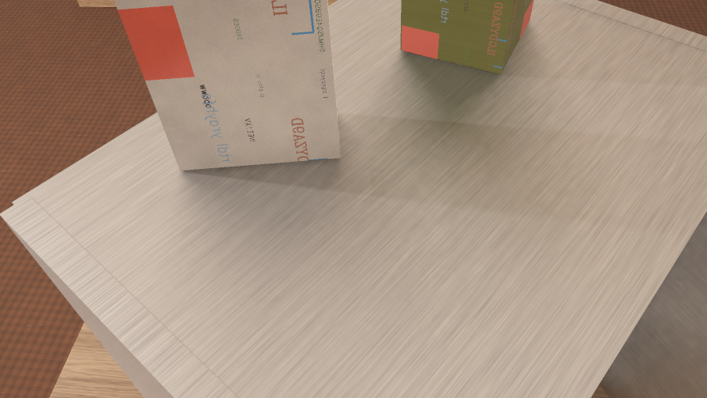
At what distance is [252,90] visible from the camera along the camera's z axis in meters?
0.282

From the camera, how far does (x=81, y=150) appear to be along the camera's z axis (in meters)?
2.324

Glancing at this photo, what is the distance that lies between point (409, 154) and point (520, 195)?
64mm

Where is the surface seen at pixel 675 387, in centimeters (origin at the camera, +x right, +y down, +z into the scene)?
(31.4, 18.3, 55.9)

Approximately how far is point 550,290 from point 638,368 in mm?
425

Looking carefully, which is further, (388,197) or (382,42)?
(382,42)

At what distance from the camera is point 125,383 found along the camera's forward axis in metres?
0.715

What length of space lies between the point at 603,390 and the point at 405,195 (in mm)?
520

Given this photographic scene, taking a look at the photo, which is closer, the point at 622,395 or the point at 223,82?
the point at 223,82

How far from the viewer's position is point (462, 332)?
24.8cm

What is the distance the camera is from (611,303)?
0.254 metres

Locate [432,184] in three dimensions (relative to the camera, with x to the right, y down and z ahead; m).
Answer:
(0.042, -0.008, 0.306)

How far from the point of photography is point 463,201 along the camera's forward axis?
29.7 centimetres

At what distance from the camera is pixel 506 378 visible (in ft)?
0.765

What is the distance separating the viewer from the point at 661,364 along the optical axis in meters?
0.566

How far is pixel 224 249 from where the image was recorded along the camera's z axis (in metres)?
0.283

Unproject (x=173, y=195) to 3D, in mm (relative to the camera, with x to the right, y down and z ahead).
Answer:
(-97, -2, 309)

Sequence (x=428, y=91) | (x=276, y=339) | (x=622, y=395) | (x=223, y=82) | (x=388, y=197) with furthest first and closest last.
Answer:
(x=622, y=395) > (x=428, y=91) > (x=388, y=197) > (x=223, y=82) > (x=276, y=339)

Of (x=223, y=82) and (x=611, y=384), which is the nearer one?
(x=223, y=82)

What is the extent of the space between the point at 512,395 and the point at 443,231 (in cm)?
8.5

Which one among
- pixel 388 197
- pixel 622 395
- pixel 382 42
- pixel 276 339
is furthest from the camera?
pixel 622 395

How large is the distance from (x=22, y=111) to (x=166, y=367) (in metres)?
2.685

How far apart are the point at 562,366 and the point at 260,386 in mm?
124
